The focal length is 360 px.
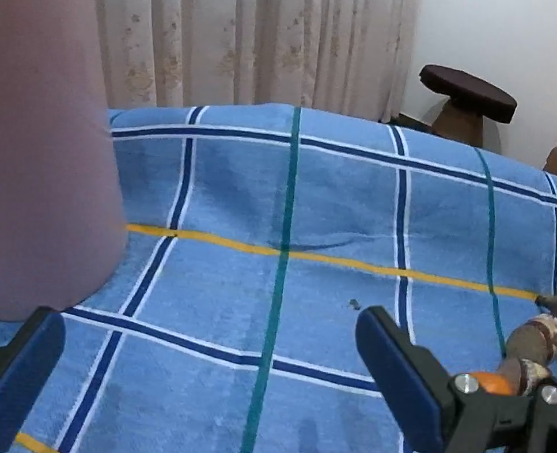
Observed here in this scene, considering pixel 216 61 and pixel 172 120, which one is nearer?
pixel 172 120

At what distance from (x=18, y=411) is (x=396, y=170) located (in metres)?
0.245

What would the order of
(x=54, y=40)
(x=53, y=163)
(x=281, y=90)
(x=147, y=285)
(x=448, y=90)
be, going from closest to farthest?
(x=54, y=40) < (x=53, y=163) < (x=147, y=285) < (x=281, y=90) < (x=448, y=90)

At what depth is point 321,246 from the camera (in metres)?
0.227

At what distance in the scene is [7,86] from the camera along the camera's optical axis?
10.0 cm

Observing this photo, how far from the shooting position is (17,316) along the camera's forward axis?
5.98 inches

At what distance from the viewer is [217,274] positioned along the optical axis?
0.206 metres

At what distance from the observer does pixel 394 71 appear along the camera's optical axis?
2.033m

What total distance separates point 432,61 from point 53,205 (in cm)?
254.6

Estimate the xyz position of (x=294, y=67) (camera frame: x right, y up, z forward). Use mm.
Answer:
(75, 562, 1169)

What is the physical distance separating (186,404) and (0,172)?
0.434ft

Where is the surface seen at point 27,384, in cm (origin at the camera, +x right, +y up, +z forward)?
(-6.3, -4.4, 6.9)

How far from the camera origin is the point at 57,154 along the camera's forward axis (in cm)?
13.5

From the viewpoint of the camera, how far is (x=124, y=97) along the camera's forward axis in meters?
0.782

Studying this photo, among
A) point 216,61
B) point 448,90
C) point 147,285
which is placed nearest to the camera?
point 147,285

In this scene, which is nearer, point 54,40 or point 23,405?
point 23,405

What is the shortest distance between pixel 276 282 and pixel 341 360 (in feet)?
0.201

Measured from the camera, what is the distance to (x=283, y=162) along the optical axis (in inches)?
9.32

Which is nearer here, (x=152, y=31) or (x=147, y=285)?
(x=147, y=285)

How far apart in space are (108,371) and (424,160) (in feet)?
0.793

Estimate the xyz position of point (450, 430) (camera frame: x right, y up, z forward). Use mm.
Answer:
(41, -45, 63)

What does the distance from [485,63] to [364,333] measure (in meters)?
2.512

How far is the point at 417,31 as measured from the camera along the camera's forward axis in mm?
2034
